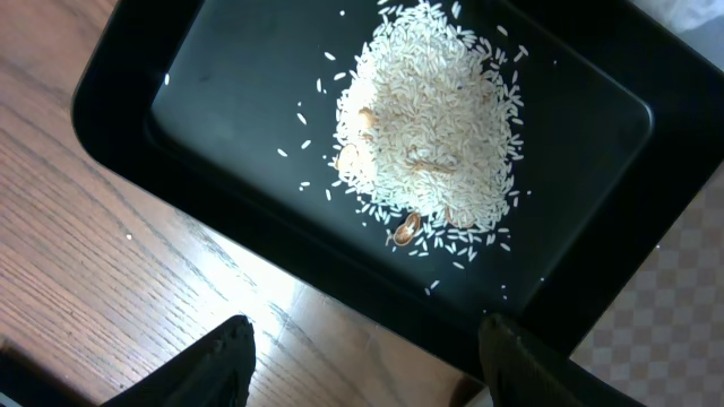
Q: How much more must the gripper move forward for its fingers to be level with the black tray at x=625, y=124? Report lengths in metres.
A: 0.136
Q: For alignment with the black tray at x=625, y=124, would you move the gripper left or right?
A: right
Q: How much do I need to move up or down, in my own frame, to center the gripper on the black tray at x=625, y=124? Report lengths in metres. Positive means down.
A: -0.022
